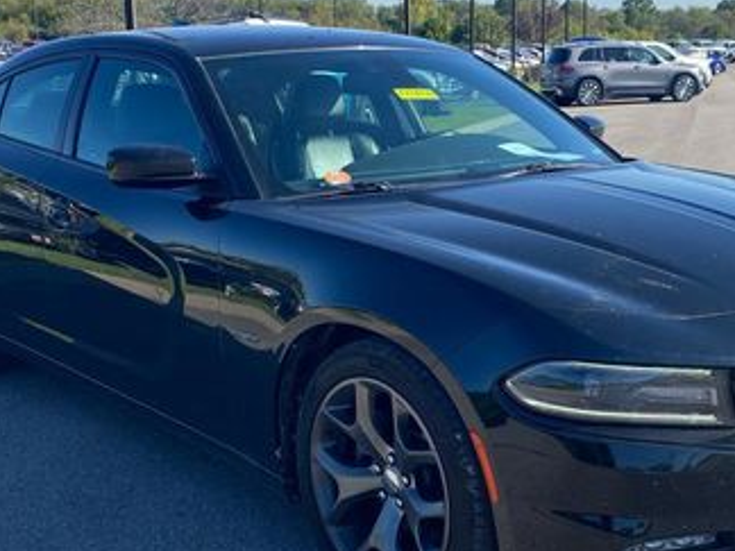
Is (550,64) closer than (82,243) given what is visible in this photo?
No

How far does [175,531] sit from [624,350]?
1870 mm

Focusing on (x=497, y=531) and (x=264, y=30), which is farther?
(x=264, y=30)

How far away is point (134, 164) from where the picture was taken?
345 cm

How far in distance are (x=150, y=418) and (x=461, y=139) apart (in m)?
1.55

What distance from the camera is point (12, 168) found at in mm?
4676

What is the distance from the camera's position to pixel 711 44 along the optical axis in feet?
248

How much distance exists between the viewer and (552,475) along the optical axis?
97.9 inches

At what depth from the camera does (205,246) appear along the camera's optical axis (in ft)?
11.5

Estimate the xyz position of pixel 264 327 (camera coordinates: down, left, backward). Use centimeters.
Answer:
(16, 31, -328)

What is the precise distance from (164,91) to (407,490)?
1.83m

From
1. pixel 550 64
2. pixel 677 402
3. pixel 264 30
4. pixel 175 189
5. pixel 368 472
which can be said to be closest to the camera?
pixel 677 402

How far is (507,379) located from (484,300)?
224 millimetres

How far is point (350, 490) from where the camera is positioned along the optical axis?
3082mm

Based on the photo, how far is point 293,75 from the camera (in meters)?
3.94

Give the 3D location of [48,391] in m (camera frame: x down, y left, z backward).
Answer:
(0.56, 1.52, -5.22)

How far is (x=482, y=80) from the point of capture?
15.0 feet

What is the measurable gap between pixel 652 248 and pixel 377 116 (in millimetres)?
1364

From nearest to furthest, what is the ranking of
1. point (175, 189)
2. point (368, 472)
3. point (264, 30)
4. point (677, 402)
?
point (677, 402) < point (368, 472) < point (175, 189) < point (264, 30)

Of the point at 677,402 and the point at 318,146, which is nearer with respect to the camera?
the point at 677,402

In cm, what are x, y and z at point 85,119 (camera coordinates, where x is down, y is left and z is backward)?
(-62, 112, -439)

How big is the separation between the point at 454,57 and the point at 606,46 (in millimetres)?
29436

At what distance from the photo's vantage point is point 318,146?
375 cm
